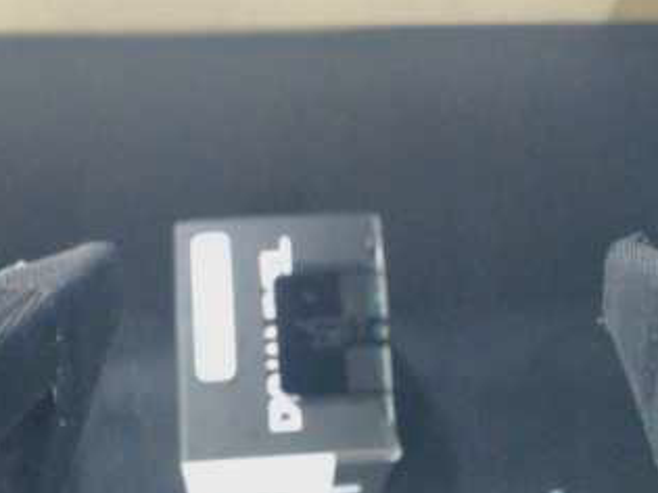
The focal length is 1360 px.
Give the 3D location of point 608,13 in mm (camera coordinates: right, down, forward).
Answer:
(85, -71, 413)

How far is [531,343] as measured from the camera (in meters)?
0.372

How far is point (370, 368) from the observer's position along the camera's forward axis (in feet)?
1.013

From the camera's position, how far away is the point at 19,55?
1.328 ft

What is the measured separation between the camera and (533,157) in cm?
39.6

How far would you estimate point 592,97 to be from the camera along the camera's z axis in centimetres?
40.5

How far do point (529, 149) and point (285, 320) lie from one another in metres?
0.118

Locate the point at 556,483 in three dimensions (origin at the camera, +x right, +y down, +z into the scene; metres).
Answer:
(0.060, 0.062, 0.355)

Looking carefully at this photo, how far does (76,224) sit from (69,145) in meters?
0.026

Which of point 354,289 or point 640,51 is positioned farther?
point 640,51

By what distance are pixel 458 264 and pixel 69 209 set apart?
0.110 m

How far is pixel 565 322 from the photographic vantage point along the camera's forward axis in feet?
1.228

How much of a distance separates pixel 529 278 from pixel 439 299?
0.026 meters

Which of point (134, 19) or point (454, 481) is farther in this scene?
point (134, 19)

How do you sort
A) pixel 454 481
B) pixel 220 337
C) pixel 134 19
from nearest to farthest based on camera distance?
1. pixel 220 337
2. pixel 454 481
3. pixel 134 19

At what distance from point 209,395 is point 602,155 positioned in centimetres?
15.3

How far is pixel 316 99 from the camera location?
402 millimetres

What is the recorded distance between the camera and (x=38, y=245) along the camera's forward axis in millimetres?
378

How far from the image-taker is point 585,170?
39.5 cm

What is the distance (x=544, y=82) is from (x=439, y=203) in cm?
5.3

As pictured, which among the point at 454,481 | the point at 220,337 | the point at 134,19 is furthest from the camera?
the point at 134,19

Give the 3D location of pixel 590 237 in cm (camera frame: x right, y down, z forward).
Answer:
(7.4, -0.3, 38.6)

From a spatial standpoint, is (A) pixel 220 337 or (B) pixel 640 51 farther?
(B) pixel 640 51
